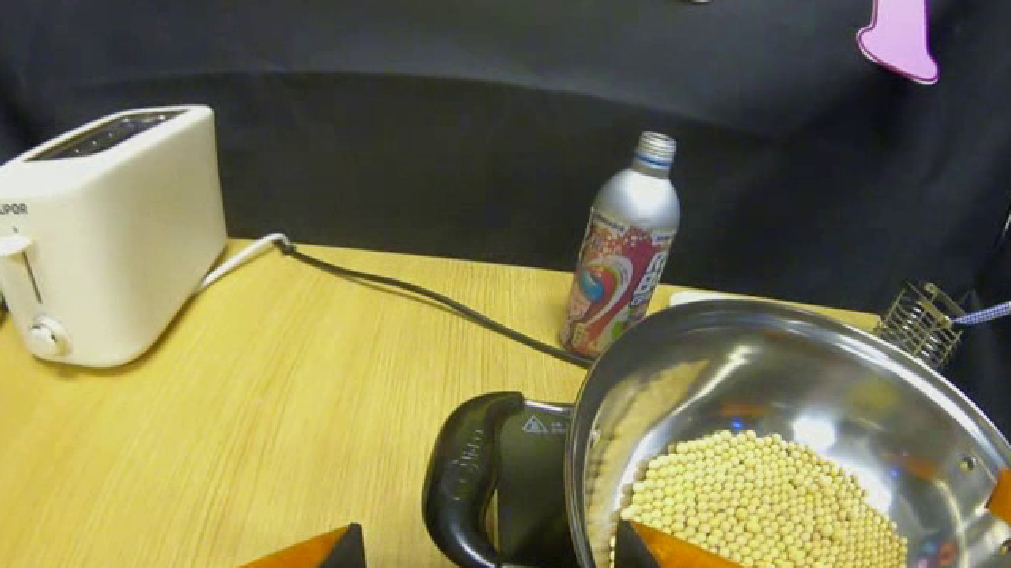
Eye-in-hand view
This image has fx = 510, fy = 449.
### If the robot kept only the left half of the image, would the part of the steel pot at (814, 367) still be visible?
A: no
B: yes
A

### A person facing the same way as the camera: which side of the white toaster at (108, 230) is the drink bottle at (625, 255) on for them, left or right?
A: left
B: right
B

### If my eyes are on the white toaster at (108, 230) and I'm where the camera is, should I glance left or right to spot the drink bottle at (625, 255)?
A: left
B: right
B

